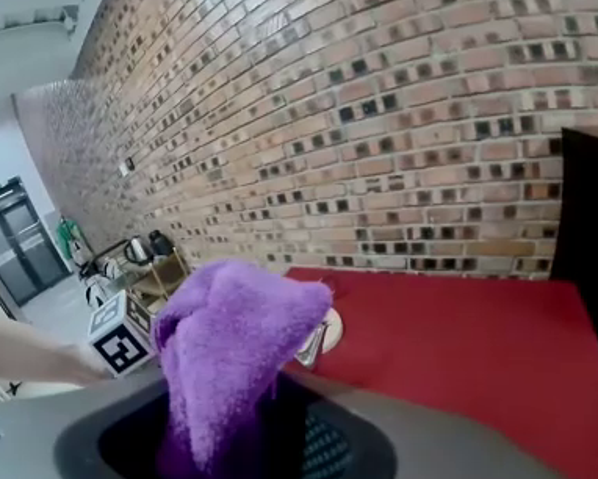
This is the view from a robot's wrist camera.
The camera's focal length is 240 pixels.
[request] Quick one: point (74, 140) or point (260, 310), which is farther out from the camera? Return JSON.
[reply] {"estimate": "point (74, 140)"}
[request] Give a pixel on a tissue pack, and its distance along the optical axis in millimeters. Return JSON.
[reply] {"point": null, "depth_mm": null}
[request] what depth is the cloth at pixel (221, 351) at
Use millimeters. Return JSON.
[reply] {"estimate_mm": 78}
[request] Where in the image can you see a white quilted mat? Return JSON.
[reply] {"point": null}
